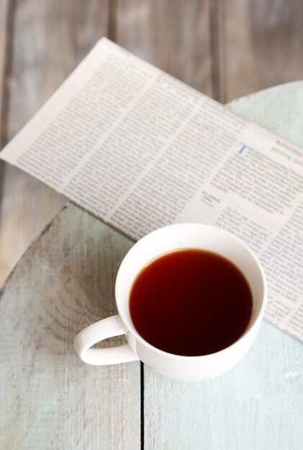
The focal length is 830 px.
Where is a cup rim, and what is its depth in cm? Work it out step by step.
Location: (211, 354)
Opposite edges: (121, 318), (263, 272)
Size in the image = sqrt((263 - 121)**2 + (318 - 272)**2) = 149 px
Real size ~ 8.7 cm
Depth = focal length * real size / size in the image = 830 * 8.7 / 149 = 48.5 cm
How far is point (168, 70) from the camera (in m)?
0.660
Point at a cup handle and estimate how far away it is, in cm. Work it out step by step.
Location: (101, 335)
Opposite edges: (75, 338), (137, 356)
Size in the image = sqrt((137 - 75)**2 + (356 - 338)**2) = 65 px
Real size ~ 3.9 cm
Depth = focal length * real size / size in the image = 830 * 3.9 / 65 = 49.8 cm
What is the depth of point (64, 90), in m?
0.648
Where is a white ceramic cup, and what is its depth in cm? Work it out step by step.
Location: (134, 338)
Opposite edges: (92, 364), (249, 249)
Size in the image = sqrt((249 - 92)**2 + (364 - 249)**2) = 195 px
Real size ~ 11.8 cm
Depth = focal length * real size / size in the image = 830 * 11.8 / 195 = 50.2 cm
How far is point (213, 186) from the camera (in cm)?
59.4
